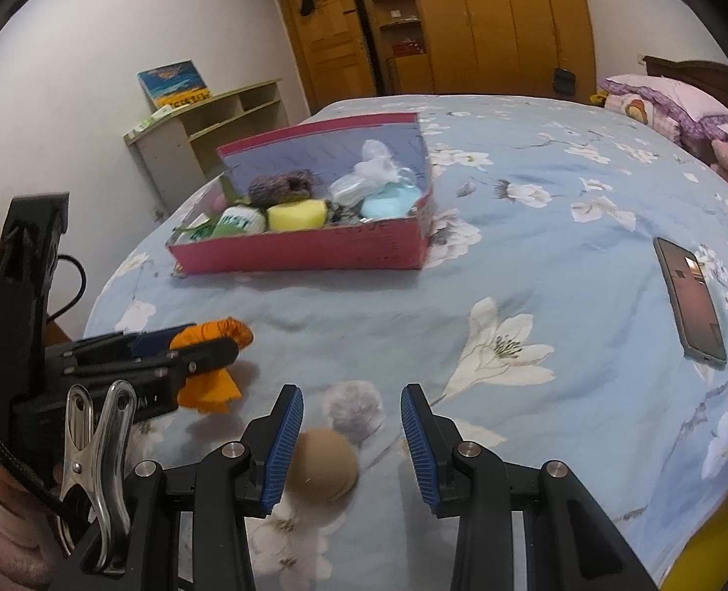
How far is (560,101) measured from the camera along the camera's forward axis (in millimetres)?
958

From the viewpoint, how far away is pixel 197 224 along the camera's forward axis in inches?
12.22

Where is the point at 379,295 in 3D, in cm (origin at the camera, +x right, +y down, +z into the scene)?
(1.2, 0.0, 23.6)

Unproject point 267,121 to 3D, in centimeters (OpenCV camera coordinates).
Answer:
(-71.5, -133.5, 194.2)

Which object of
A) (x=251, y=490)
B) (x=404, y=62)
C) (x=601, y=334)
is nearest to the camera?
(x=251, y=490)

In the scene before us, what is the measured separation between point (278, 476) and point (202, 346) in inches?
4.36

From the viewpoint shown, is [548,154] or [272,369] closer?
[272,369]

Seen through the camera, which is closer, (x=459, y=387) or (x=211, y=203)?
(x=459, y=387)

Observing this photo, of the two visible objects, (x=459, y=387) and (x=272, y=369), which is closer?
(x=459, y=387)

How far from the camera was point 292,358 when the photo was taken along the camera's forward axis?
0.685 ft

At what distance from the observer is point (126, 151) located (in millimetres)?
1064

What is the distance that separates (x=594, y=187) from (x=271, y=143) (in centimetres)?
44.4

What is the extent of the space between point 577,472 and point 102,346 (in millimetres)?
291

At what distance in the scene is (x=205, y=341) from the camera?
162 millimetres

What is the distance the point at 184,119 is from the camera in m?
1.168

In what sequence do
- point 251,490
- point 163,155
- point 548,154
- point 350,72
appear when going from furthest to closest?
point 350,72 → point 163,155 → point 548,154 → point 251,490

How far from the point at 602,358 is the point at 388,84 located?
3.358m

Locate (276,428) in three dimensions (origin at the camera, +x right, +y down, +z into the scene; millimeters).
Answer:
(-28, 42, 86)

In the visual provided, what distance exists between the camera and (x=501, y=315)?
19.4cm

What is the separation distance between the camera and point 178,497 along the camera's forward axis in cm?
5.5

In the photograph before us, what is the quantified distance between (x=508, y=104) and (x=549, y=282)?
1.018 meters

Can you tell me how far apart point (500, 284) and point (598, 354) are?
0.301ft

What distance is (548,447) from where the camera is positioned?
0.392ft
